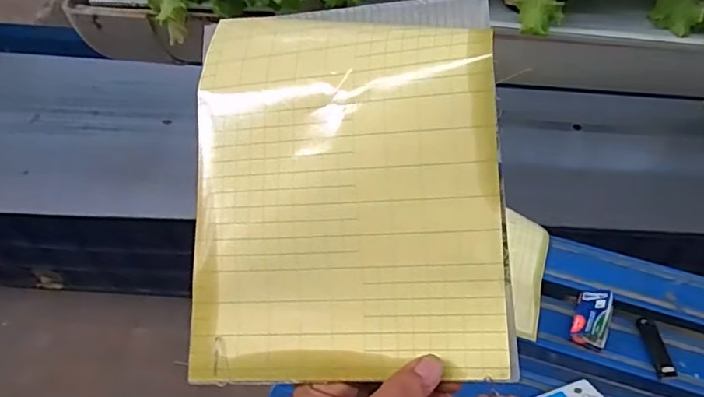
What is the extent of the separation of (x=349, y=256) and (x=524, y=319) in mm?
445

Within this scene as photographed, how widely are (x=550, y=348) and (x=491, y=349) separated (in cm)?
41.1

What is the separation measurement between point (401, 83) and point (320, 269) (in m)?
0.123

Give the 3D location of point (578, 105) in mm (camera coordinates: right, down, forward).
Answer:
(614, -252, 1404)

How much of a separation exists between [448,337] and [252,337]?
0.399ft

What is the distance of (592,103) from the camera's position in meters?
1.397

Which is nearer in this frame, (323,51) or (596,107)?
(323,51)

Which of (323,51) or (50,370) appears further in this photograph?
(50,370)

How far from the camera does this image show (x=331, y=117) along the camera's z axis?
32.6 centimetres

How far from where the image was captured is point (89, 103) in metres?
1.459

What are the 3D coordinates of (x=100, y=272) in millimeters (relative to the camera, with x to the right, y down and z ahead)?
(-697, 203, 1547)

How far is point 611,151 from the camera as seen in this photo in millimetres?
1410

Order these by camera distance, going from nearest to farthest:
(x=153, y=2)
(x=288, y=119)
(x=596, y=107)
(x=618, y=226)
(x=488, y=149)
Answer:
(x=488, y=149), (x=288, y=119), (x=153, y=2), (x=618, y=226), (x=596, y=107)

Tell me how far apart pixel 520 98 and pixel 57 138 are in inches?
47.19

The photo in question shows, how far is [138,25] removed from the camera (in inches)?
27.43

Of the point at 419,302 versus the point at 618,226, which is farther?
the point at 618,226

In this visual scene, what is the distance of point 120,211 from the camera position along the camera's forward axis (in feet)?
4.856

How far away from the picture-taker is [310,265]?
0.333 meters

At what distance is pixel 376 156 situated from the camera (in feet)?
1.036

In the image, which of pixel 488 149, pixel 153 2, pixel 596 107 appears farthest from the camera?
pixel 596 107

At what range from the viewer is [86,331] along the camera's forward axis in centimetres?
152.9

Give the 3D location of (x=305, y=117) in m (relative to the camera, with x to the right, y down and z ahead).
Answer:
(-0.029, -0.051, 0.332)

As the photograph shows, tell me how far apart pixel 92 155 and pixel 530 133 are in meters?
1.162
